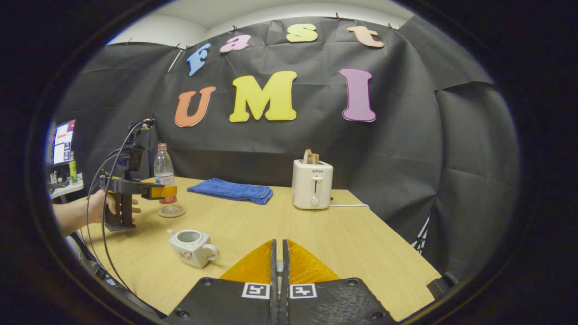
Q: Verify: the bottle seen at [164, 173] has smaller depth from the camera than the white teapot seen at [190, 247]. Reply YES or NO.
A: NO.
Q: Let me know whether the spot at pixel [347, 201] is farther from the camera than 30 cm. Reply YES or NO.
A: YES.
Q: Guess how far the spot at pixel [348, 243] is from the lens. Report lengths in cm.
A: 29.8
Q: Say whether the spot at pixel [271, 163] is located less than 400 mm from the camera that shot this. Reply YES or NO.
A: NO.
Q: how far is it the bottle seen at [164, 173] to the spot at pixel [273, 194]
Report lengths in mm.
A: 454
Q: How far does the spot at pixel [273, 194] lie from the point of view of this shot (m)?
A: 0.672
